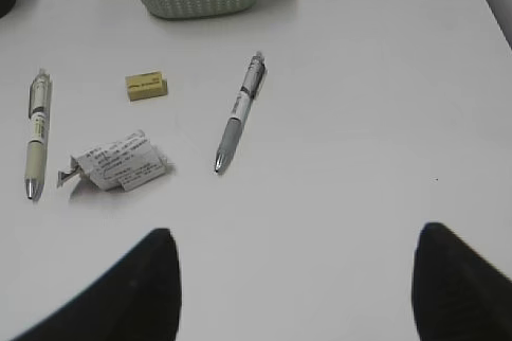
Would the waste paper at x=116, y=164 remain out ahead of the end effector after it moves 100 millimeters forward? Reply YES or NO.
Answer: YES
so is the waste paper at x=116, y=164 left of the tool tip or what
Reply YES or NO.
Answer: YES
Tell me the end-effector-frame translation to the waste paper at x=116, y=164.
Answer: left by 130 millimeters, down by 91 millimeters, forward by 250 millimeters
